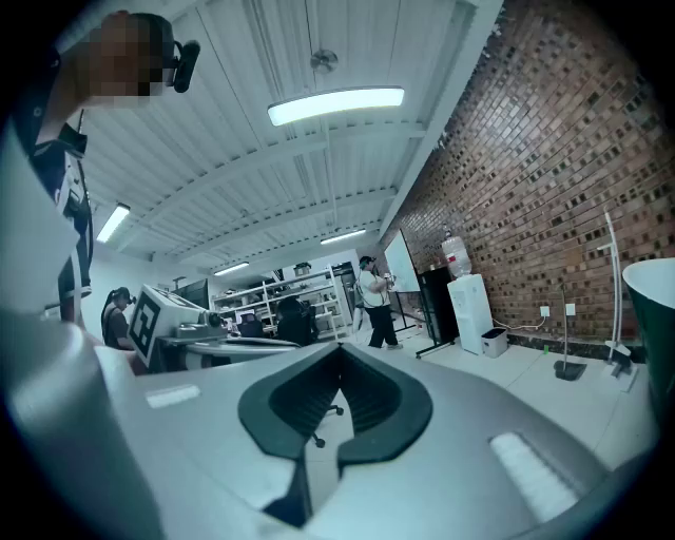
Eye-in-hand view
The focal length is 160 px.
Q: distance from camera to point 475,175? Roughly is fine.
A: 4 ft
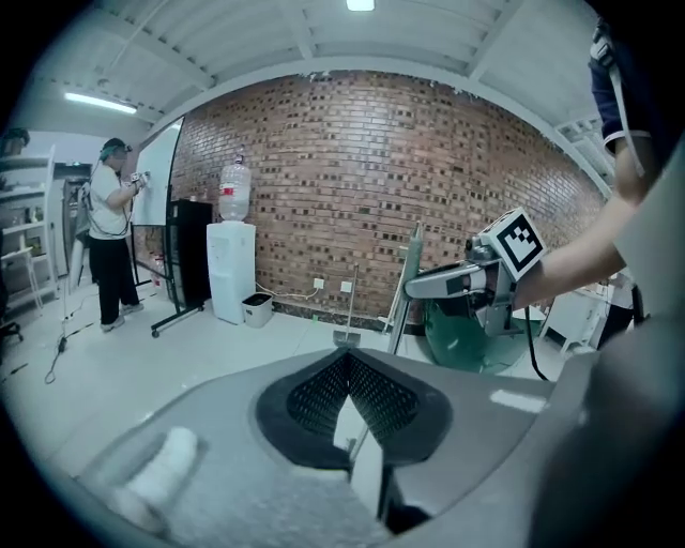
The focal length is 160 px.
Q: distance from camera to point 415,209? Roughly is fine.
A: 4 ft
